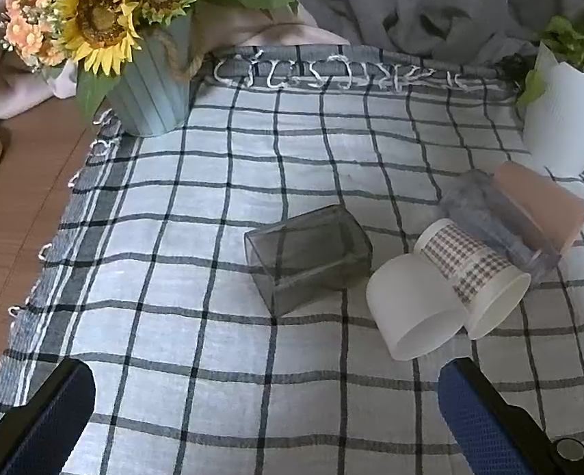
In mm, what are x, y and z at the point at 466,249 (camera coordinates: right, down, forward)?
(143, 10, 324)

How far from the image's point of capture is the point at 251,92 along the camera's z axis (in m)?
0.576

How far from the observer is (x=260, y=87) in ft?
1.903

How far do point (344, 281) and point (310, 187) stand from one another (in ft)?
0.434

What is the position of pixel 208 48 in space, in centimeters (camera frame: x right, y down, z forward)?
(-12.0, -27.8, 56.5)

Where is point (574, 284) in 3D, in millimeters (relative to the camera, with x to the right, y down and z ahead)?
(296, 48, 365)

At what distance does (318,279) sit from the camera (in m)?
0.342

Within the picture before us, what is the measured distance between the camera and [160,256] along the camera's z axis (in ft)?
1.270

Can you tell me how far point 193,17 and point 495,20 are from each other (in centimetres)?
39.8

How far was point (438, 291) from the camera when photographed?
0.961ft

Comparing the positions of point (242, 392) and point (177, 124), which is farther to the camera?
point (177, 124)

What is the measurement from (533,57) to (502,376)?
1.665 ft

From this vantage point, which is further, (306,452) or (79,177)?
(79,177)

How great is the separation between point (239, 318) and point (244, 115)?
297 millimetres

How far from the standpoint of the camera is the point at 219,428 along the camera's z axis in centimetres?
28.7

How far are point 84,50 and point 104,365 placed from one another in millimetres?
290

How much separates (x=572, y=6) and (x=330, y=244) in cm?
50.3

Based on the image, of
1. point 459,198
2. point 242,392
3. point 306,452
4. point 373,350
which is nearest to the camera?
point 306,452

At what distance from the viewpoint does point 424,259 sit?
1.053ft

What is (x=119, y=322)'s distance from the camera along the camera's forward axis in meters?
0.342

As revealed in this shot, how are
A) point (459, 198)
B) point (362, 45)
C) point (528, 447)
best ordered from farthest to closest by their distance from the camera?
point (362, 45) → point (459, 198) → point (528, 447)

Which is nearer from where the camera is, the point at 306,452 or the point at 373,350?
the point at 306,452

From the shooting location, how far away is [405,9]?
20.03 inches
